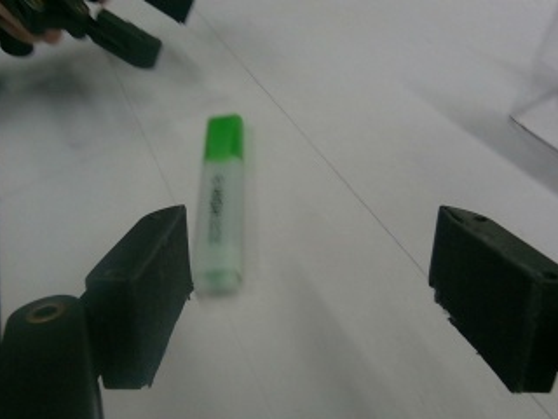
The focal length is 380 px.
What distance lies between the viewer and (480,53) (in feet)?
0.894

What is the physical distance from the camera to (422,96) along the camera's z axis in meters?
0.254

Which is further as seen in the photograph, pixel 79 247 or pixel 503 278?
pixel 79 247

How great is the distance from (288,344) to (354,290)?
41 millimetres

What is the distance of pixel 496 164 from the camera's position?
0.702ft

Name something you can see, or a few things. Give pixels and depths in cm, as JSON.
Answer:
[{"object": "highlighter", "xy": [220, 201], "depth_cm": 20.5}]

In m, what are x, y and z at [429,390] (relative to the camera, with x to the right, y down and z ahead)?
(0.062, 0.074, 0.155)

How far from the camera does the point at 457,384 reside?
155 millimetres

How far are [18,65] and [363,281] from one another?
0.369 metres

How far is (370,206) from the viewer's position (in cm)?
21.0

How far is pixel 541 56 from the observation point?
0.257 m

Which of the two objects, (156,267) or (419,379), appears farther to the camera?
(419,379)

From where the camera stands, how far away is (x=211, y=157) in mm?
226

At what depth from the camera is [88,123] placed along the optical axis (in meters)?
0.287

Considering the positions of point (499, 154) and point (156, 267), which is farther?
point (499, 154)

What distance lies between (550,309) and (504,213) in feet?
0.477

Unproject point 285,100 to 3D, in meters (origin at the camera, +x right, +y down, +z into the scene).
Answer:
(0.004, -0.078, 0.272)

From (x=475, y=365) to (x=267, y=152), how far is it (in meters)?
0.161
